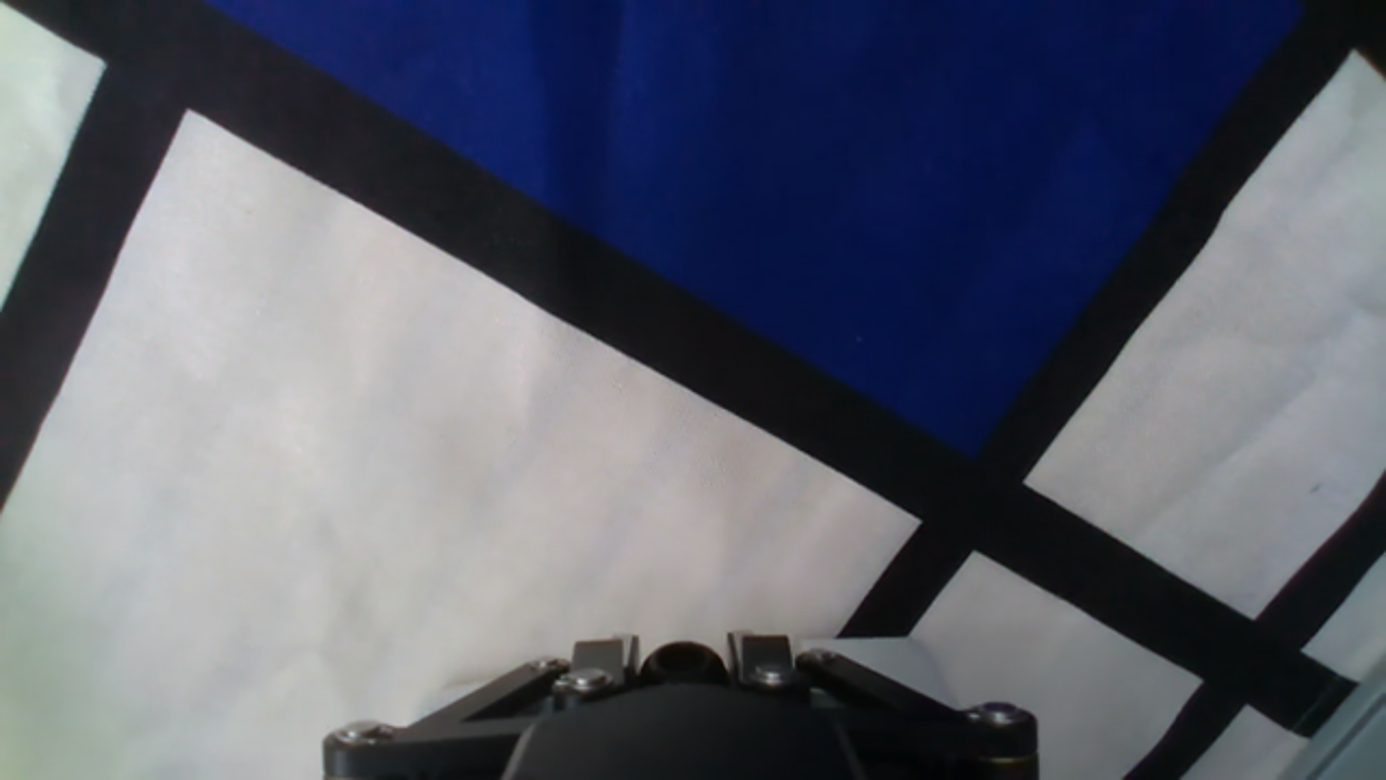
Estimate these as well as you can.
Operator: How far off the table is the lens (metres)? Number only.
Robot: 0.275
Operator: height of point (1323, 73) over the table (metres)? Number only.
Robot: 0.000
